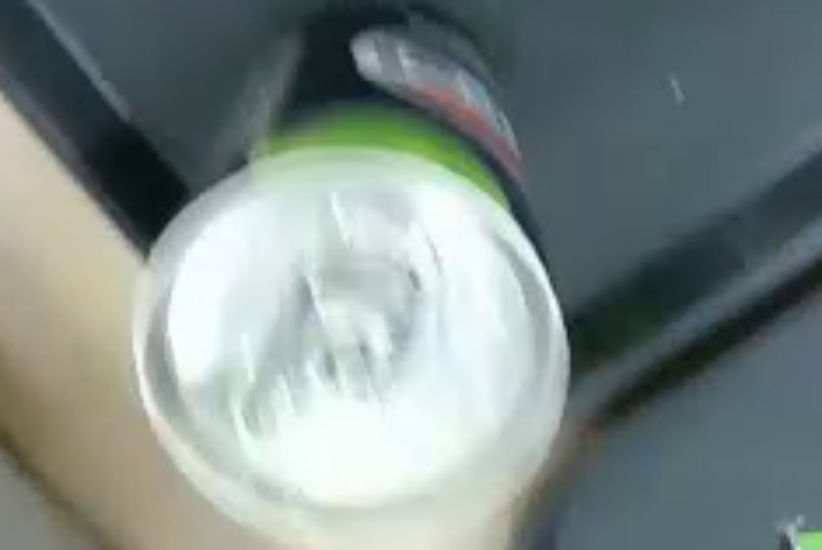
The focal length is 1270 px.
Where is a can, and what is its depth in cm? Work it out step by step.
Location: (344, 324)
Edge pixels: (133, 334), (533, 232)
Apparent span = √((533 − 133)² + (334 − 232)²) = 413 px
True span ≈ 4.9 cm
Depth = focal length × true span ÷ apparent span = 1270 × 4.9 ÷ 413 = 15.1 cm
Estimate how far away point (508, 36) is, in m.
0.250
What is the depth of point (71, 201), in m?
0.272
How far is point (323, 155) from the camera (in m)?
0.145
